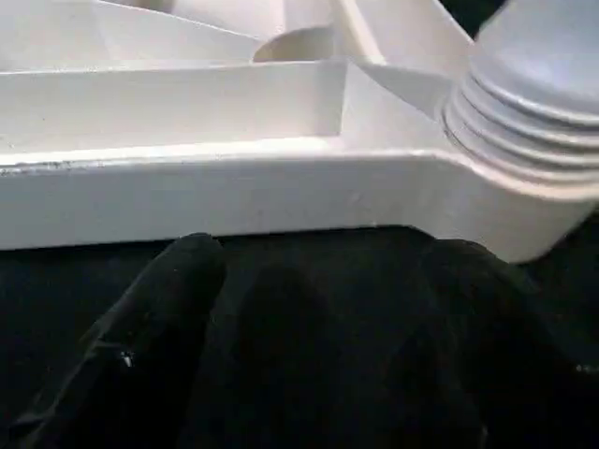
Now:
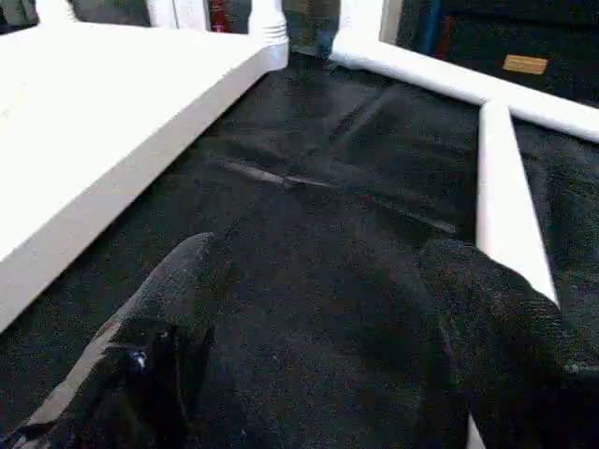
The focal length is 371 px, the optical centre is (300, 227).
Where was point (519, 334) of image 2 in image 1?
on the gripper
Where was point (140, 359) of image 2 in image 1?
on the gripper
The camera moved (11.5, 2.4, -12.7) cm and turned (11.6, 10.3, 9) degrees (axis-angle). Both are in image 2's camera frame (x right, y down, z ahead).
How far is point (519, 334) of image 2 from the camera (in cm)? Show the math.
Match in image 1: it moves with the camera, so can't triangulate
Depth ≈ 7.0 cm
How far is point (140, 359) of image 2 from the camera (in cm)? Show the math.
Match in image 1: it moves with the camera, so can't triangulate
Depth ≈ 6.4 cm
